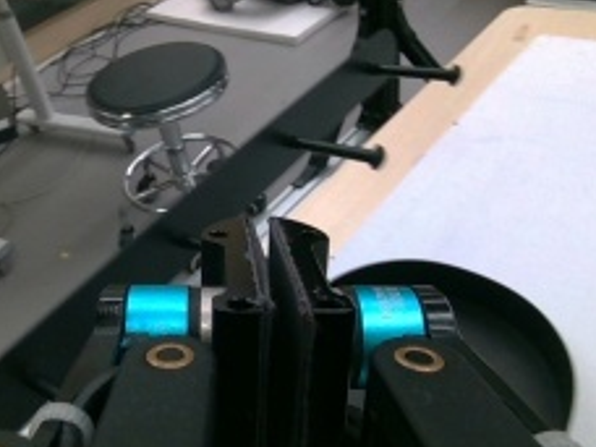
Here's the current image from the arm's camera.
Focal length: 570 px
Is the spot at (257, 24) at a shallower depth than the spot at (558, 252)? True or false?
False
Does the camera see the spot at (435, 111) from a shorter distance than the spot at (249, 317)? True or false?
False
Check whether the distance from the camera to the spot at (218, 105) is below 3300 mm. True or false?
True
